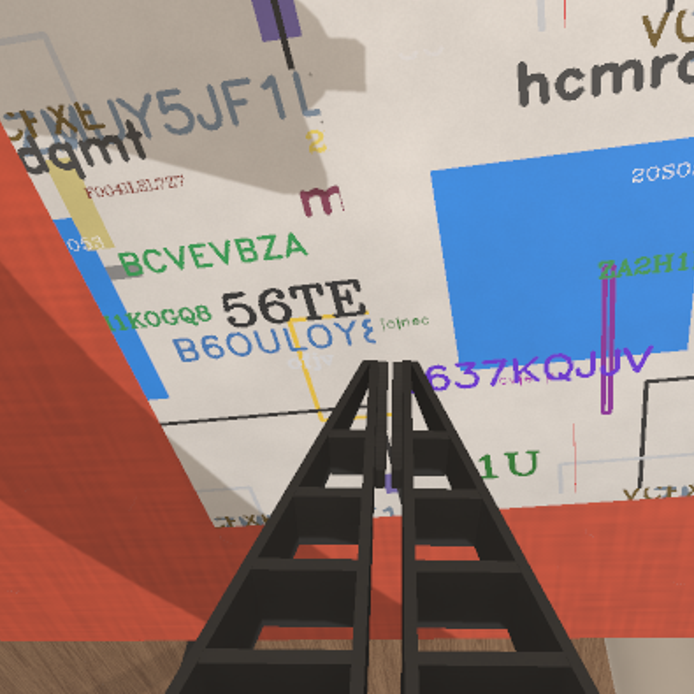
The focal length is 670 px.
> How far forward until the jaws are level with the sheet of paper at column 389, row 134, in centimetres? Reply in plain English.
The approach depth from the fingertips to the sheet of paper at column 389, row 134 is about 5.8 cm.
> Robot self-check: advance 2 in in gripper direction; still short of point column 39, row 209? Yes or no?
yes
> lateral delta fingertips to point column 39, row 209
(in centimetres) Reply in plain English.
The TCP must translate sideways to align with point column 39, row 209, by 11.0 cm left.
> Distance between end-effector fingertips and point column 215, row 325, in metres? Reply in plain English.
Straight-line range from the fingertips to point column 215, row 325: 0.091 m.
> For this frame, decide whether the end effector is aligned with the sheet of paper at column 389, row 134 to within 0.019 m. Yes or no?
no
